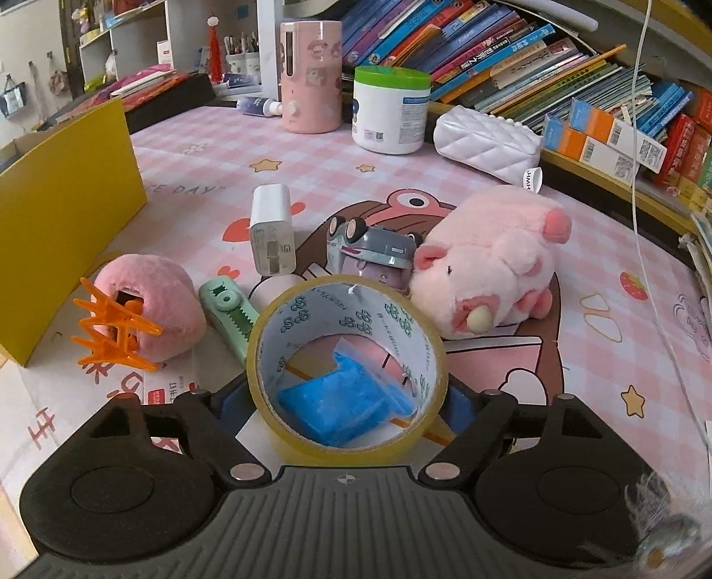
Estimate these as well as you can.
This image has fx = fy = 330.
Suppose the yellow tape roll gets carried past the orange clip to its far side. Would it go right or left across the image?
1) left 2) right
1) left

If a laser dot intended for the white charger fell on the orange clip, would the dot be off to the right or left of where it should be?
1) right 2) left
2) left

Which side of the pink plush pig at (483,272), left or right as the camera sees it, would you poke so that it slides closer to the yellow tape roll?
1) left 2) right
2) right

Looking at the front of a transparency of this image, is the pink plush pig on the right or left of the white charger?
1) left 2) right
2) right

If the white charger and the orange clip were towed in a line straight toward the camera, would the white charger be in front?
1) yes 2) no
2) no

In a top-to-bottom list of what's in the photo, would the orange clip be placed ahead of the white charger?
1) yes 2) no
2) no

